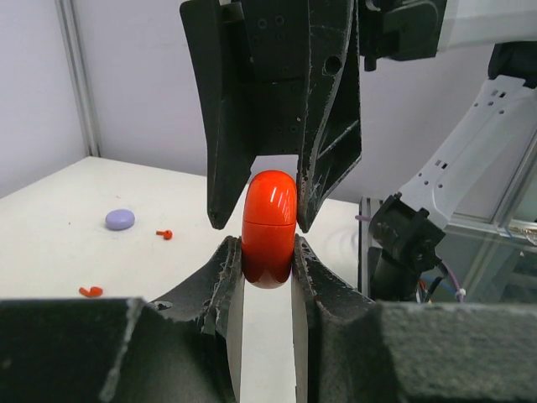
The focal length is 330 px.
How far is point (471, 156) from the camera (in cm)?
40.4
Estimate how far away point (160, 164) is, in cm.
87.3
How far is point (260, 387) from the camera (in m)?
0.358
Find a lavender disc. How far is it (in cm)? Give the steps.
Position in the image: (119, 219)
Edge pixels: (105, 219), (134, 219)
Size in pixels = 134 - 105 = 29 px
Real size ≈ 5.0 cm
Depth = focal length · real size / size in pixels = 330 · 5.0 / 29 = 56.9 cm
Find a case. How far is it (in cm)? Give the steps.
Position in the image: (268, 228)
Edge pixels: (269, 170), (269, 287)
Size in pixels = 287 - 170 = 117 px
Real size ≈ 4.5 cm
Depth = focal length · real size / size in pixels = 330 · 4.5 / 117 = 12.7 cm
